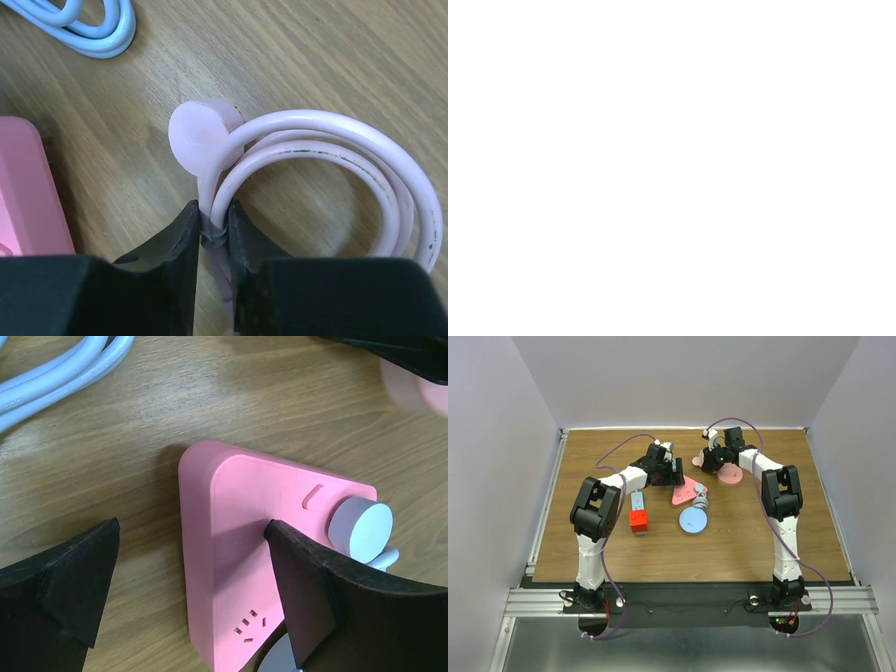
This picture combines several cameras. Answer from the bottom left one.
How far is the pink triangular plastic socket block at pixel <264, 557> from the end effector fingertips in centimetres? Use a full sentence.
The straight-line distance between the gripper tips and the pink triangular plastic socket block at pixel <264, 557> is 4.0 cm.
